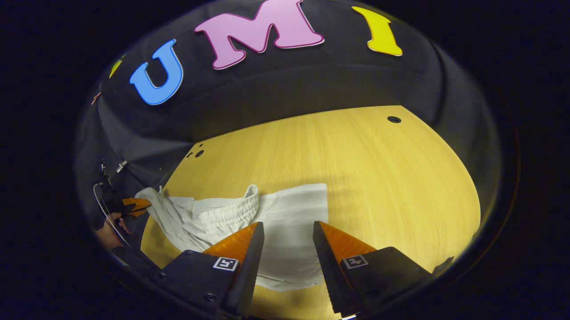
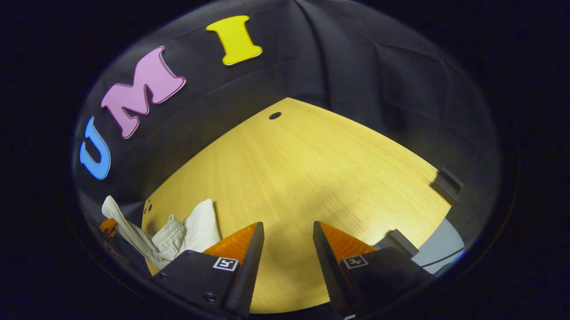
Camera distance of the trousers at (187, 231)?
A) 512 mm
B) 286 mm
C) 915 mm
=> B) 286 mm
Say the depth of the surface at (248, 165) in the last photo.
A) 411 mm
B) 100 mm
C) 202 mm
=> A) 411 mm
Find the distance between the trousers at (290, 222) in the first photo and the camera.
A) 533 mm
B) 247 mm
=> B) 247 mm
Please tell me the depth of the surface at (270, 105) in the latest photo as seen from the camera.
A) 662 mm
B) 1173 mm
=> A) 662 mm
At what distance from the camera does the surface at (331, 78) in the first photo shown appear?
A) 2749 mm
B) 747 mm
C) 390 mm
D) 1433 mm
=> C) 390 mm
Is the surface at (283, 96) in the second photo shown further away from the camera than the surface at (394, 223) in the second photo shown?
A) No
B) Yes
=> B) Yes
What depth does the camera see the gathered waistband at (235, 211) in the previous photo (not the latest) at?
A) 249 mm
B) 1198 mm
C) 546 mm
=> A) 249 mm
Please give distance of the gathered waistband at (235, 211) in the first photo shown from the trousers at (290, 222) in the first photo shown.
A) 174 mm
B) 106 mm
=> B) 106 mm
